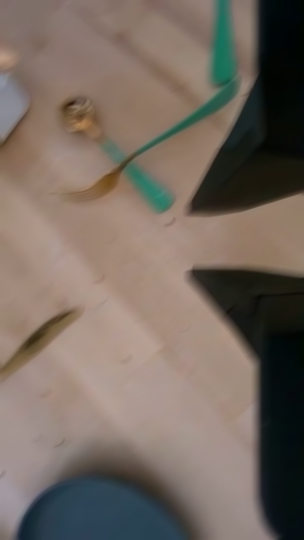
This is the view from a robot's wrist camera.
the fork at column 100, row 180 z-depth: 279 mm.
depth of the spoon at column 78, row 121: 286 mm.
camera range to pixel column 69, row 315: 287 mm.
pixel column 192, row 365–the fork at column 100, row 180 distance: 204 mm.
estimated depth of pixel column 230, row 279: 78 mm.
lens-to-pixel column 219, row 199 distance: 88 mm.
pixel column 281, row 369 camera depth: 35 mm.
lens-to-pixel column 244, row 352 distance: 246 mm.
